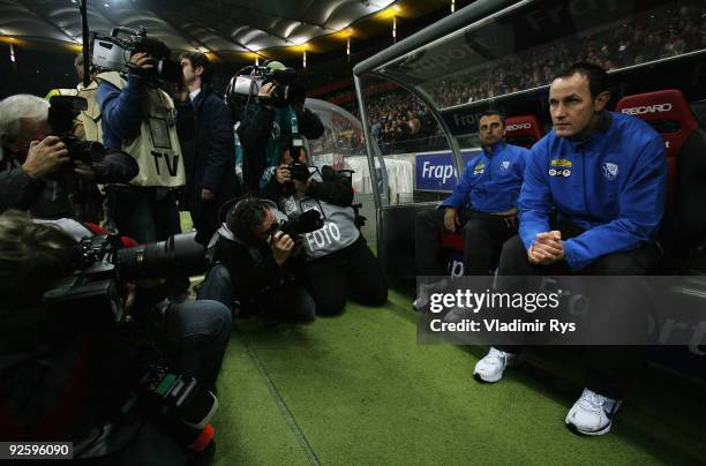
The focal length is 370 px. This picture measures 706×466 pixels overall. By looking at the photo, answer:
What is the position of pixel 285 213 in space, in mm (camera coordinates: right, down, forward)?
(-465, -131, 2572)

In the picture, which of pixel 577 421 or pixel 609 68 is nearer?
pixel 577 421

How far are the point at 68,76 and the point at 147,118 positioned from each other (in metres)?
19.1

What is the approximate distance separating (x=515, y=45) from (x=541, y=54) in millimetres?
650

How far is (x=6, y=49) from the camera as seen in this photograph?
1413 centimetres

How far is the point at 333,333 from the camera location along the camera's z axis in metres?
2.26

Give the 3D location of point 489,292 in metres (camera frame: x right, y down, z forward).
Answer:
(0.75, 0.33, 2.06)

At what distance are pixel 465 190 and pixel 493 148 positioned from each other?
34 cm

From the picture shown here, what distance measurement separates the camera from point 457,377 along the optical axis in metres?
1.75

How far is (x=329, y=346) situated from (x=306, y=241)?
0.76 metres

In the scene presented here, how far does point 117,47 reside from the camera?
1.85 m

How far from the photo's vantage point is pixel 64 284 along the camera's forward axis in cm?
76

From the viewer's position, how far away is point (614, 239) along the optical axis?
4.77 feet

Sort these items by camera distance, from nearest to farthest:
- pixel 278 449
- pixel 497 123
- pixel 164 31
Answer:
1. pixel 278 449
2. pixel 497 123
3. pixel 164 31

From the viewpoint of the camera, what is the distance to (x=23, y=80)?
1475cm

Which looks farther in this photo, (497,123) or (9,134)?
(497,123)

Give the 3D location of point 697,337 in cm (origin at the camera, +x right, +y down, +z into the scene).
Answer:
(133, 40, 144)

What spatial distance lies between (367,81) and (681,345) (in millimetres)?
2479

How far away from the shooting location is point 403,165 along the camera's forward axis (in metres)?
4.75

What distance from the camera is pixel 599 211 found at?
1.61 meters

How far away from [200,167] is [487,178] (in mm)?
1955

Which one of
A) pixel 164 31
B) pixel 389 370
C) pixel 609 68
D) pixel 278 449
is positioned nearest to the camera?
pixel 278 449

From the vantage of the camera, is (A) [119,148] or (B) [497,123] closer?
(A) [119,148]
